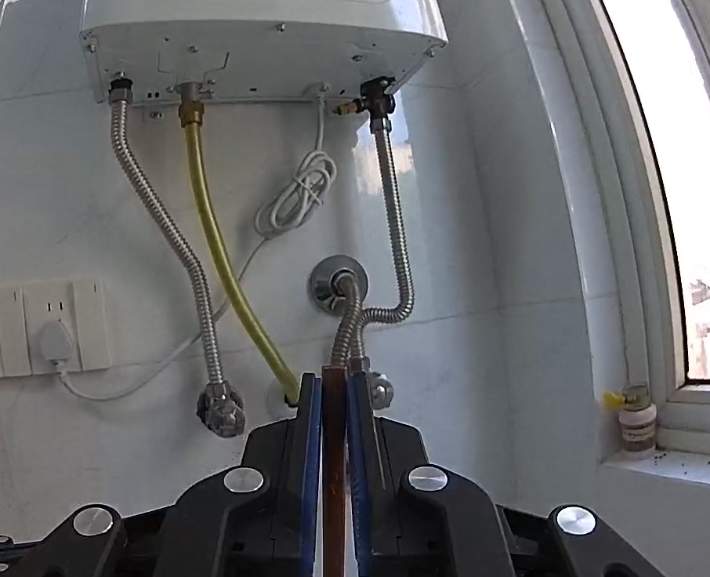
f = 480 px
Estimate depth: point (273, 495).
approximately 78 mm
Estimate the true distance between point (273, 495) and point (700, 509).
approximately 464 mm
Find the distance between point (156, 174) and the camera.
approximately 457 mm
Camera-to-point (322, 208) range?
approximately 526 mm
